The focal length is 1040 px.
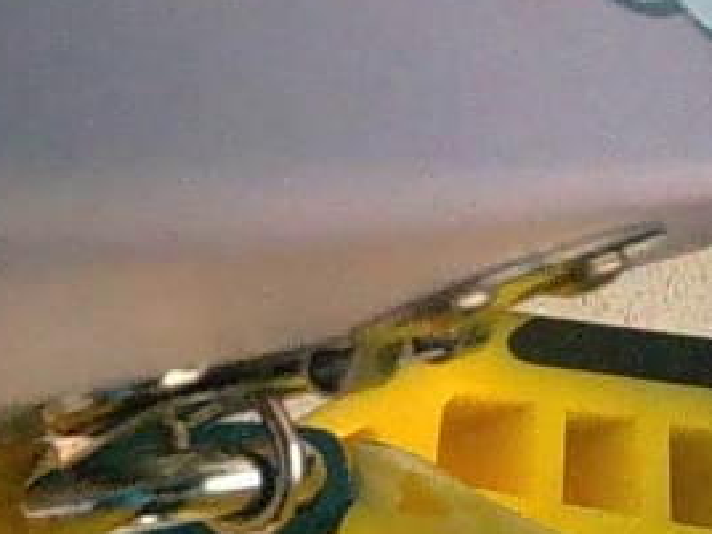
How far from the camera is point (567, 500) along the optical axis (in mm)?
124

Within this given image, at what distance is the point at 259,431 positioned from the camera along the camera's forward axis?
0.075 metres

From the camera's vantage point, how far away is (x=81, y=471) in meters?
0.072

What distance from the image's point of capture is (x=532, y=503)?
0.118 metres

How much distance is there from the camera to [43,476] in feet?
0.240

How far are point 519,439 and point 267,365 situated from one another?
0.054 m

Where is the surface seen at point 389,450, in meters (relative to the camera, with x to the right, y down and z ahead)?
(0.002, 0.015, 0.093)

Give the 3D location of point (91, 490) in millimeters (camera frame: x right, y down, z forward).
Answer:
(-18, 15, 71)

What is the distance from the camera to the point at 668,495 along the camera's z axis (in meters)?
0.121

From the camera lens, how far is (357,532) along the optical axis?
79 mm

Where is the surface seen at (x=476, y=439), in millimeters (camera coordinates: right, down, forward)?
(13, 19, 125)

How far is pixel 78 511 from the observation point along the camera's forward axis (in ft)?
0.234

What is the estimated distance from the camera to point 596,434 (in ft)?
0.404
